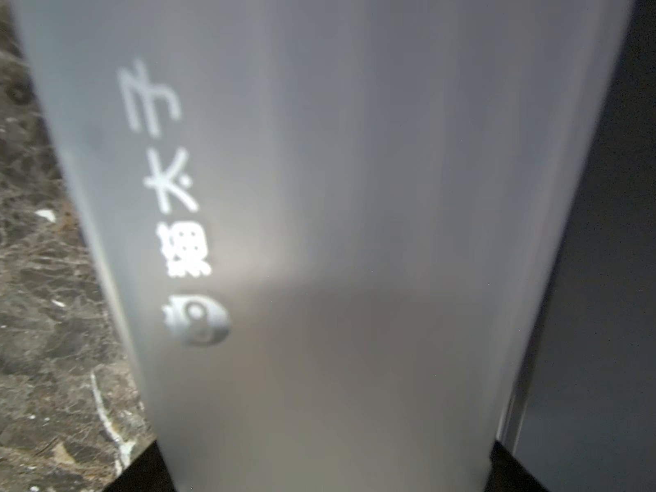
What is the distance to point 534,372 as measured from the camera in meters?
0.105

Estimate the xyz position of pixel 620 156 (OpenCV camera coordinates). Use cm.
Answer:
(9.0, -2.6, 8.9)

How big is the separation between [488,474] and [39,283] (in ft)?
0.614

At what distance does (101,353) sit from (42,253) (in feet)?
0.169

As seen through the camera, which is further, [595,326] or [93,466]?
[93,466]

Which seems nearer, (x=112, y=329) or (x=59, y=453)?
(x=112, y=329)

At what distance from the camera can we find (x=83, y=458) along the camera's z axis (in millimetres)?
152

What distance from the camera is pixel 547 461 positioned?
11.3 cm

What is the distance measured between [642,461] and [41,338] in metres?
0.274

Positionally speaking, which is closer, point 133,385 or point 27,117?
point 27,117

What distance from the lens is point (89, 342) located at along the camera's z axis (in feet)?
0.437

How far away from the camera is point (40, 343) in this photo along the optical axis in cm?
13.4

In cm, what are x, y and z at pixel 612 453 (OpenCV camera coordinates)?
(11.4, 7.7, 11.1)

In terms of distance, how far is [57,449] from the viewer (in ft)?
0.494

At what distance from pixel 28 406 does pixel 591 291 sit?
26.7 centimetres

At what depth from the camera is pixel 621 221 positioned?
91 mm

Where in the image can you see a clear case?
[336, 255]

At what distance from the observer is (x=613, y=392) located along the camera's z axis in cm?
10.5
